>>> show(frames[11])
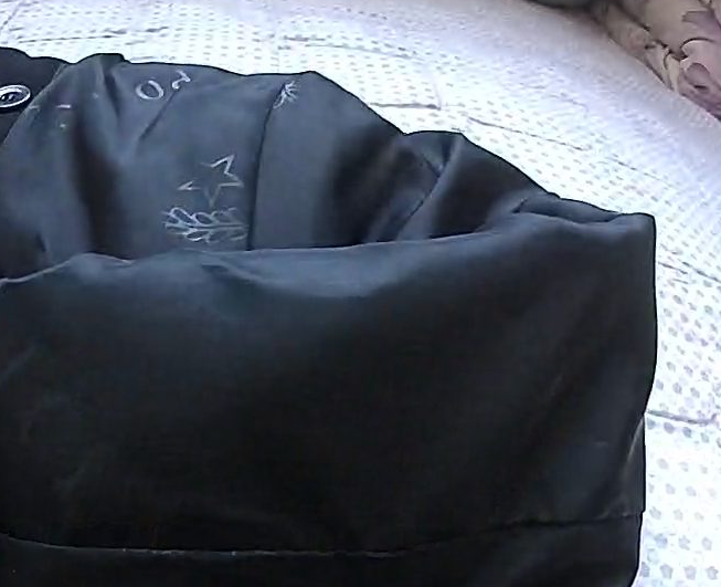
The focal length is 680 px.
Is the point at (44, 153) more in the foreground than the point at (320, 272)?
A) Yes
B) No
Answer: B
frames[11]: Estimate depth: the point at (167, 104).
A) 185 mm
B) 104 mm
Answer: A
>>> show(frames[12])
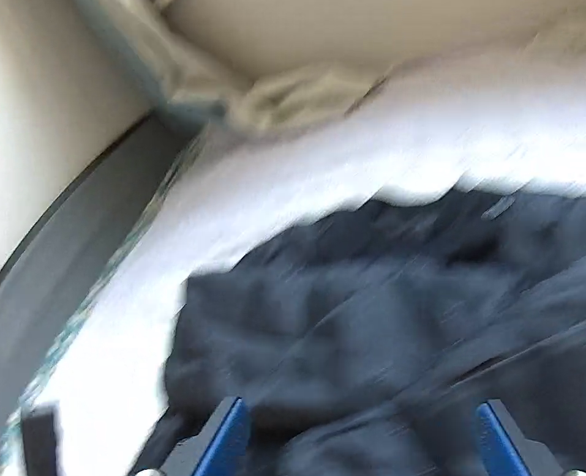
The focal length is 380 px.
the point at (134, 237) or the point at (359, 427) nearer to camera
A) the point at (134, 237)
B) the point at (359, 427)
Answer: B
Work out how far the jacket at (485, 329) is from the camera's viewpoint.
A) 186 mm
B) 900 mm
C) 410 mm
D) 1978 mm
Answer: A
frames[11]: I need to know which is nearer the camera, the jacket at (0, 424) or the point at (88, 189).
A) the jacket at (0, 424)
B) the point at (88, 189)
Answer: A
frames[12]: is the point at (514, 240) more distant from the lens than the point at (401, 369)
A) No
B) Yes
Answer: B
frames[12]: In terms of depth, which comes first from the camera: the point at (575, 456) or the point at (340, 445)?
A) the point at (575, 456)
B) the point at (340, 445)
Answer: A
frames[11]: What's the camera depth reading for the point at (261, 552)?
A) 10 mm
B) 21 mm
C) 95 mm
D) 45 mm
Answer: C
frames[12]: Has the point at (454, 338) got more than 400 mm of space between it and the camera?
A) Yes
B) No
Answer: B
